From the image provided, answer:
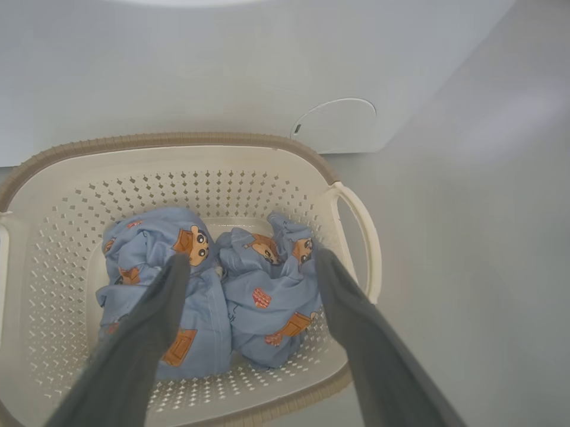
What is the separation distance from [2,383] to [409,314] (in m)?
0.408

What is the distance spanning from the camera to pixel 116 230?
0.981 ft

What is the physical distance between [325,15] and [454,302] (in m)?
0.380

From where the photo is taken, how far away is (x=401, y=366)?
61mm

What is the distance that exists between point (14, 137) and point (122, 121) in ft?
0.363

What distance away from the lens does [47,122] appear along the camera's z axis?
0.874 feet

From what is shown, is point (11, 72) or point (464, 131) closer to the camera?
point (11, 72)

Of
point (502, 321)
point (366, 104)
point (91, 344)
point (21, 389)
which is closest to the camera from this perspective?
point (21, 389)

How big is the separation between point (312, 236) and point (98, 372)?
0.258m

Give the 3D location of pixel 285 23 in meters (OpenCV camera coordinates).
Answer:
(0.000, -0.150, 0.237)

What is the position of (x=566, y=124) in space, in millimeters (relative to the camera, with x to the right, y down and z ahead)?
(602, -191, 658)

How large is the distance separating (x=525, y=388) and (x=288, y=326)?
13.76 inches

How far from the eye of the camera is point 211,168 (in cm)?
29.3

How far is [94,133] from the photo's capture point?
0.965ft

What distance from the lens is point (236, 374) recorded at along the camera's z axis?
0.893 ft

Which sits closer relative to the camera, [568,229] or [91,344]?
[91,344]

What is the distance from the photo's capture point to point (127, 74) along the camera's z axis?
24.3cm

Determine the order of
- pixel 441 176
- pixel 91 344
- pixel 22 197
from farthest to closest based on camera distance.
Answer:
pixel 441 176
pixel 91 344
pixel 22 197

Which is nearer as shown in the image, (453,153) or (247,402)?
(247,402)

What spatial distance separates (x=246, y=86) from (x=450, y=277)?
0.369m

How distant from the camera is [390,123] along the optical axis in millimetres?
396

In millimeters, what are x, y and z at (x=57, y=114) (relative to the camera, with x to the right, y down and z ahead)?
(-216, -94, 262)

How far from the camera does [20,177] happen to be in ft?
0.679
